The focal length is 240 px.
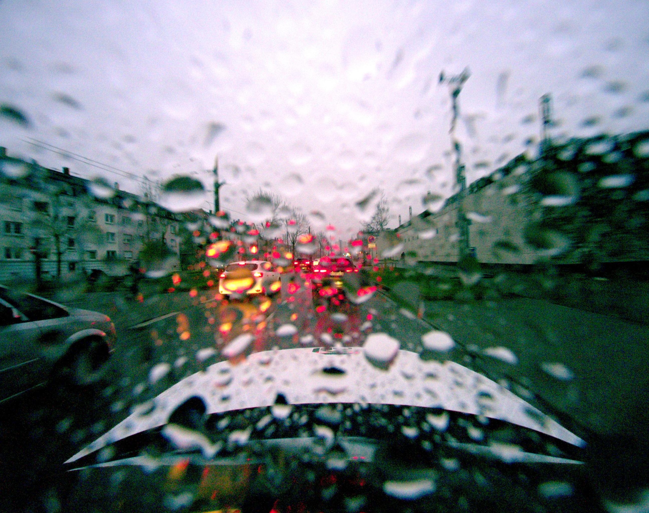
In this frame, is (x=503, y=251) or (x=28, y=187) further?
(x=28, y=187)

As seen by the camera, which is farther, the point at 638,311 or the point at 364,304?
the point at 364,304

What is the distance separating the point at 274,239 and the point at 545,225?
5790 cm

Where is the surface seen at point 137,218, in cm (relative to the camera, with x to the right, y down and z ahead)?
(-3704, -692, 4686)

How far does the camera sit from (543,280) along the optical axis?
968 centimetres

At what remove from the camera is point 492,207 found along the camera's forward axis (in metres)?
16.6

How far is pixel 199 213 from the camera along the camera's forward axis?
56.4 ft

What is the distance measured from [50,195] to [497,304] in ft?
168

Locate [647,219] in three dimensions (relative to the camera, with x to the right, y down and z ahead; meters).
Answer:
(15.45, -1.72, 11.78)

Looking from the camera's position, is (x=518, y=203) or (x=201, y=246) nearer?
(x=518, y=203)

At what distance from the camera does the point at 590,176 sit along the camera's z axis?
12.0 m

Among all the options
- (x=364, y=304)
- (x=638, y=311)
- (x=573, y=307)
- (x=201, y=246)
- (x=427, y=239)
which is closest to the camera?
(x=638, y=311)

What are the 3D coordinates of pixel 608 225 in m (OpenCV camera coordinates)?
(13.65, -1.44, 11.88)

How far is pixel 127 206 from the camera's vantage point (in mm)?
45066

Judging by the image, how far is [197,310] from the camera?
26.8ft

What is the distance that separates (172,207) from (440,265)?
28859mm

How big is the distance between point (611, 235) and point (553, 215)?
9.34 ft

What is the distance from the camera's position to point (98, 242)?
39.5 metres

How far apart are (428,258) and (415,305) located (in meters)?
25.0

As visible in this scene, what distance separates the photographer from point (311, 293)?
8.38m

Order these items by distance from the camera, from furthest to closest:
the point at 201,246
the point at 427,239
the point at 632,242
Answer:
1. the point at 427,239
2. the point at 201,246
3. the point at 632,242

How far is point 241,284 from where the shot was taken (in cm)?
869

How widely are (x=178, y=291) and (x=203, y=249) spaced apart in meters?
6.09
